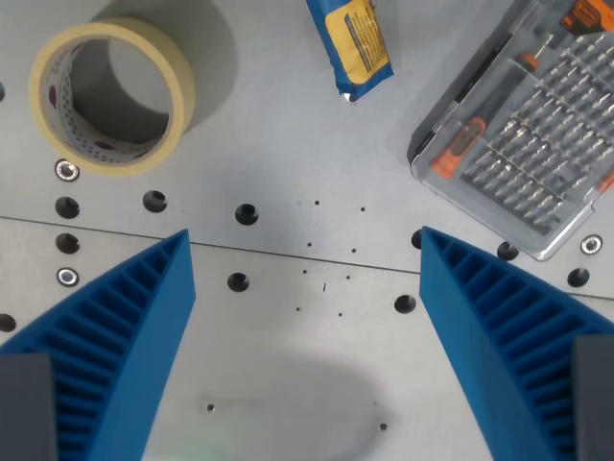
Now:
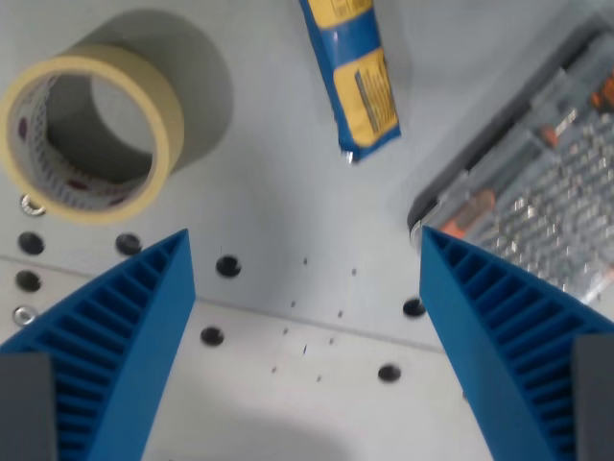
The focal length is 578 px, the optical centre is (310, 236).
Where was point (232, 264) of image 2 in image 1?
[250, 213]
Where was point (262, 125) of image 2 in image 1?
[265, 77]
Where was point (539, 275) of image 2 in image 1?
[534, 194]
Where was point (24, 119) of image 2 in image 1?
[53, 87]
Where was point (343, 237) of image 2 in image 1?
[350, 177]
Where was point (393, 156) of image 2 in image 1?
[388, 94]
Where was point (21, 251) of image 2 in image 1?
[59, 215]
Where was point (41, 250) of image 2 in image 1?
[77, 213]
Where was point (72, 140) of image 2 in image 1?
[96, 107]
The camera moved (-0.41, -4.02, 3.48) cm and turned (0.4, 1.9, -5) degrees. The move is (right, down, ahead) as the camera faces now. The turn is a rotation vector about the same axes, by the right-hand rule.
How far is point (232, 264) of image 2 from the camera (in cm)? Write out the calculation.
Same point in image 1: (250, 213)
Lens distortion: small
Corrected for the turn = (250, 213) rotated by (-0.4, -1.9, 5) degrees = (233, 211)
Parallax in y = 211 - 264 = -53 px
Pixels from centre = 211 - 236 = -25 px
Depth = (focal length × move down - pixels from centre × move ahead) / parallax = (578 × (-4.02) - (-25) × 3.48) / (-53) = (-2323.56 - (-87)) / (-53) = -2236.56 / (-53) = 42.2 cm
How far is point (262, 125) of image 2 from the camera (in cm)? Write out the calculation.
Same point in image 1: (265, 77)
Lens distortion: small
Corrected for the turn = (265, 77) rotated by (-0.4, -1.9, 5) degrees = (260, 77)
Parallax in y = 77 - 125 = -48 px
Pixels from centre = 77 - 236 = -159 px
Depth = (focal length × move down - pixels from centre × move ahead) / parallax = (578 × (-4.02) - (-159) × 3.48) / (-48) = (-2323.56 - (-553.32)) / (-48) = -1770.24 / (-48) = 36.9 cm
